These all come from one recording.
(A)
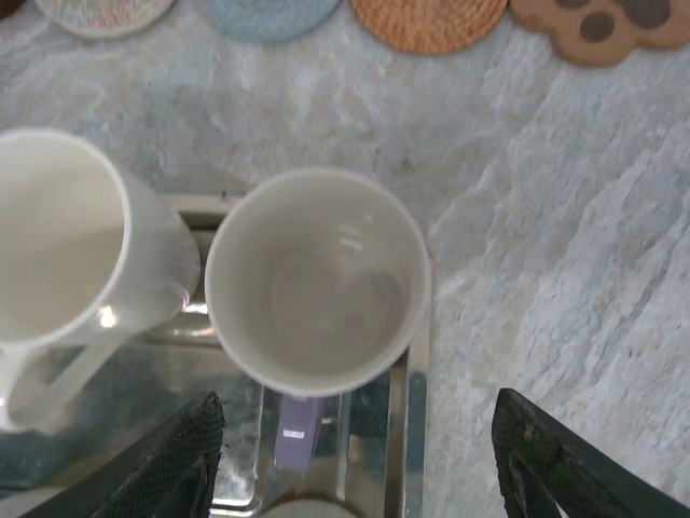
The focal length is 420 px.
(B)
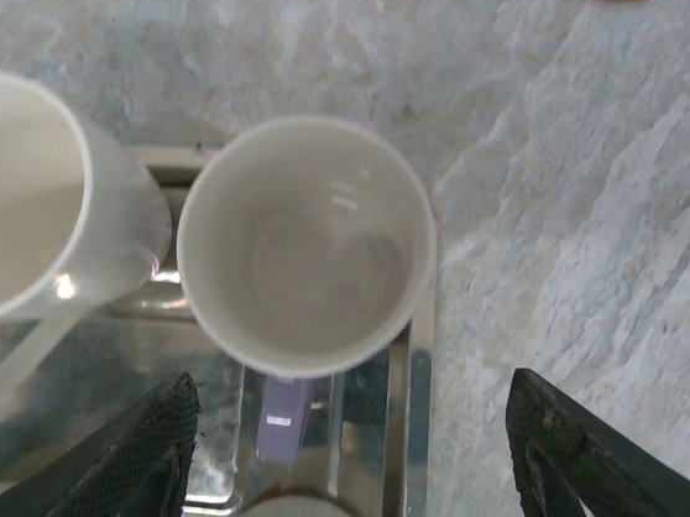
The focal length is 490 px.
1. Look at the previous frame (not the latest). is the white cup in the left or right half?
Left.
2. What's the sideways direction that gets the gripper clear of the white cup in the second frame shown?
Right.
